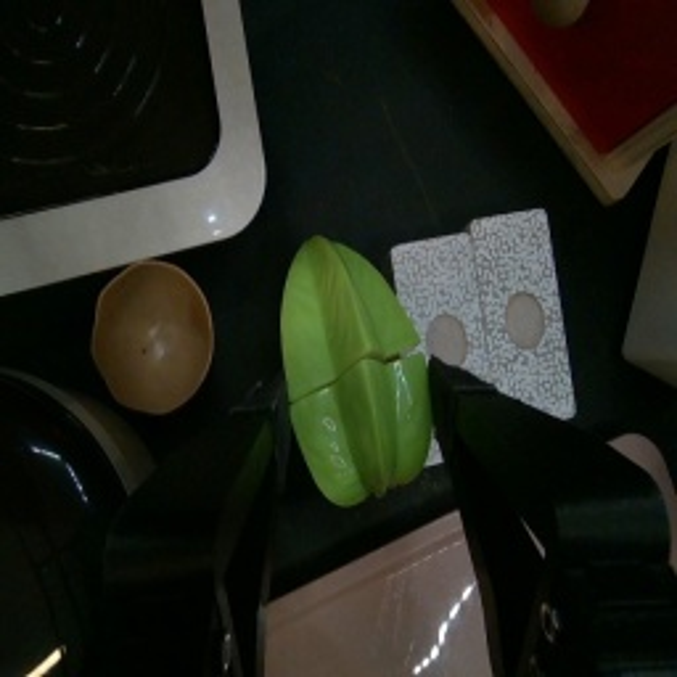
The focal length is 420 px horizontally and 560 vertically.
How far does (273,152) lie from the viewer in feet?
0.66

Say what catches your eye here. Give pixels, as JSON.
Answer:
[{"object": "pale pink plate", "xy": [400, 614]}, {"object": "green starfruit", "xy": [358, 371]}, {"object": "white card", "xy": [503, 308]}, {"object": "red board", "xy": [583, 80]}]

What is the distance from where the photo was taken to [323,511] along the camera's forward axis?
0.630 feet

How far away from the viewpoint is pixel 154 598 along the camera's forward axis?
0.186ft

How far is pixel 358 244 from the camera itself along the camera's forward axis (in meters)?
0.20

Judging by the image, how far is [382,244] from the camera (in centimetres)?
20.4

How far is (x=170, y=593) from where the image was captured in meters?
0.06
